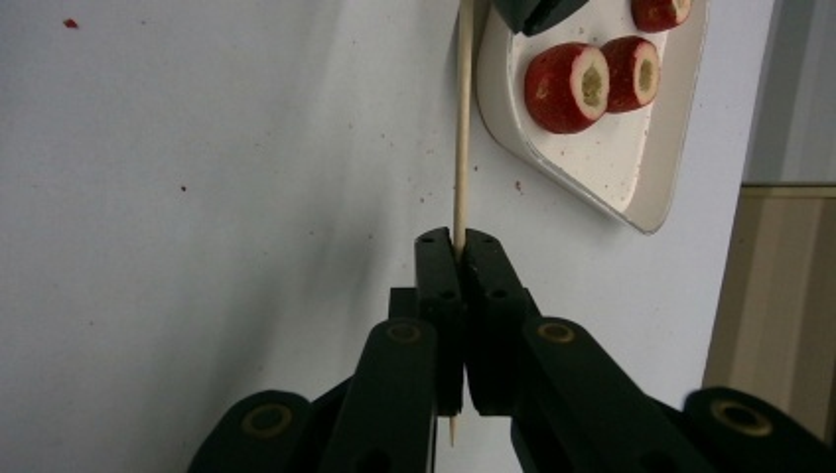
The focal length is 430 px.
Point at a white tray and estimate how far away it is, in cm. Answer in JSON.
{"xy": [614, 162], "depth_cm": 20.8}
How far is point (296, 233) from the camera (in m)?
0.105
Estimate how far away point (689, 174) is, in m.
0.291
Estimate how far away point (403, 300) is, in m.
0.084
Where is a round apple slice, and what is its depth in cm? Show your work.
Location: (566, 73)
Opposite edges: (566, 44), (566, 133)
Apparent span = 133 - 44 = 89 px
Real span ≈ 2.9 cm
Distance from the camera = focal length × real span / apparent span = 430 × 2.9 / 89 = 14.0 cm
